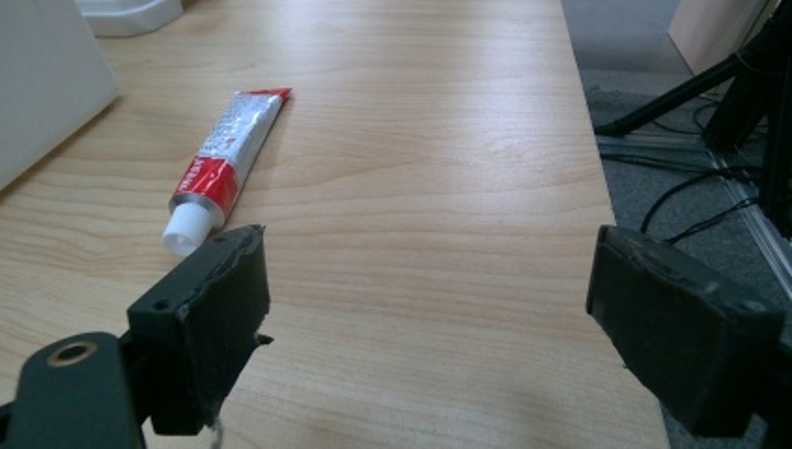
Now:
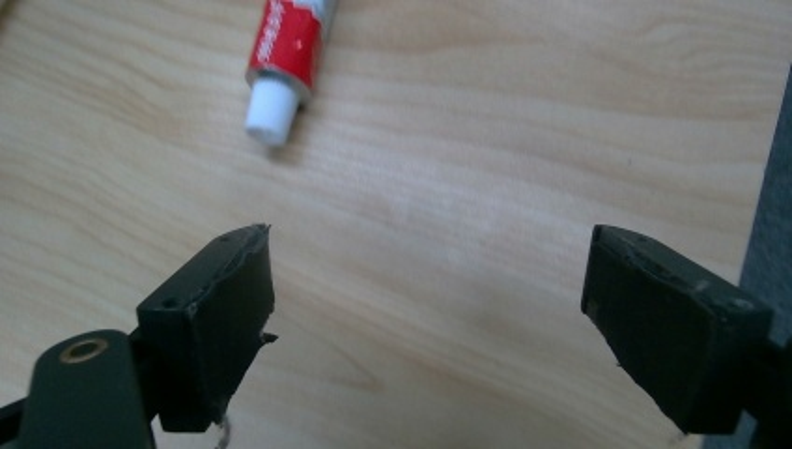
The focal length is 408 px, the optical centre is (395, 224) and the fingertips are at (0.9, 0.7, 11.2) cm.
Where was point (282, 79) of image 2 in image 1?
[198, 202]
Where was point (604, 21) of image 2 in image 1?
[454, 146]
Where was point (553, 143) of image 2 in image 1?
[433, 220]
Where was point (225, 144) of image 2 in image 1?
[147, 269]
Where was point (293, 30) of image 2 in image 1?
[210, 171]
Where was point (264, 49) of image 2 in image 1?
[184, 184]
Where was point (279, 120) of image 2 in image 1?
[193, 231]
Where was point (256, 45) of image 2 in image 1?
[179, 184]
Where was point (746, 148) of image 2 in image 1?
[590, 197]
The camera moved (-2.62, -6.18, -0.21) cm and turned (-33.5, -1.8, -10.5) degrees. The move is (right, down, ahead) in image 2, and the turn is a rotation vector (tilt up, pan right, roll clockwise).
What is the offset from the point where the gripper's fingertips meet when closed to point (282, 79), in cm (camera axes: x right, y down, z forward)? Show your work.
Same point in image 1: (198, 202)
Lens distortion: small
With the camera's turn undone = (198, 202) rotated by (33.5, 1.8, 10.5) degrees = (197, -124)
Shift in y = -124 − 79 = -203 px
Pixels from centre = -124 − 224 = -348 px
Depth = (focal length × move down − pixels from centre × move ahead) ÷ shift = (408 × (-6.18) − (-348) × (-0.21)) ÷ (-203) = (-2521.44 − 73.08) ÷ (-203) = -2594.52 ÷ (-203) = 12.8 cm
Right of the camera = (x − centre x) × depth ÷ focal length = (282 − 395) × 12.8 ÷ 408 = -3.5 cm
Down from the camera = (y − centre y) × depth ÷ focal length = (79 − 224) × 12.8 ÷ 408 = -4.5 cm
From the fingertips = (right, down, depth) − fingertips = (-3.5, -4.5, 12.8) − (0.9, 0.7, 11.2) = (-4.4, -5.2, 1.6) cm
Between the fingers? no
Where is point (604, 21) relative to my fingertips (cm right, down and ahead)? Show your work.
Same point in image 1: (454, 146)
Lens distortion: small
With the camera's turn undone = (454, 146) rotated by (33.5, 1.8, 10.5) degrees = (537, -153)
Shift in y = -153 − 21 = -174 px
Pixels from centre = -153 − 224 = -377 px
Depth = (focal length × move down − pixels from centre × move ahead) ÷ shift = (408 × (-6.18) − (-377) × (-0.21)) ÷ (-174) = (-2521.44 − 79.17) ÷ (-174) = -2600.61 ÷ (-174) = 14.9 cm
Right of the camera = (x − centre x) × depth ÷ focal length = (604 − 395) × 14.9 ÷ 408 = 7.6 cm
Down from the camera = (y − centre y) × depth ÷ focal length = (21 − 224) × 14.9 ÷ 408 = -7.4 cm
From the fingertips = (right, down, depth) − fingertips = (7.6, -7.4, 14.9) − (0.9, 0.7, 11.2) = (6.7, -8.1, 3.7) cm
Between the fingers? no
